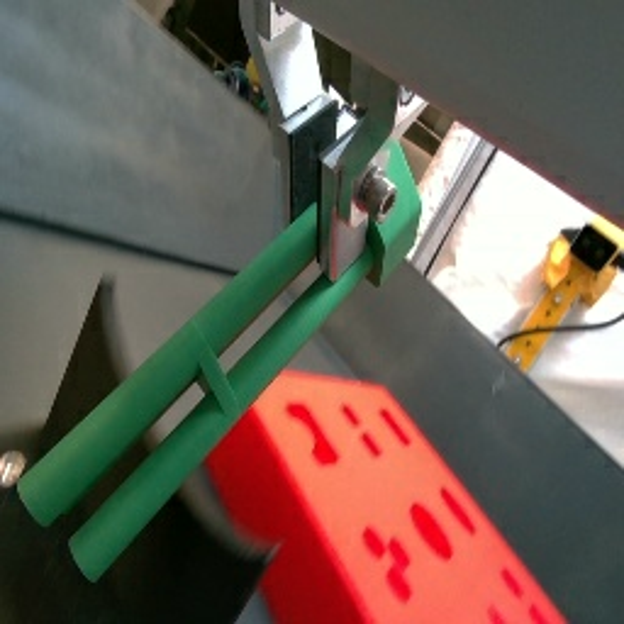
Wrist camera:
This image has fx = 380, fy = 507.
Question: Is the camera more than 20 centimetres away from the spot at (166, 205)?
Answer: Yes

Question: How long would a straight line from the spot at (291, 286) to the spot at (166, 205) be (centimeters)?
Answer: 23.9 centimetres

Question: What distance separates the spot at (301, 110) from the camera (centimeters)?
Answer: 11.6 centimetres

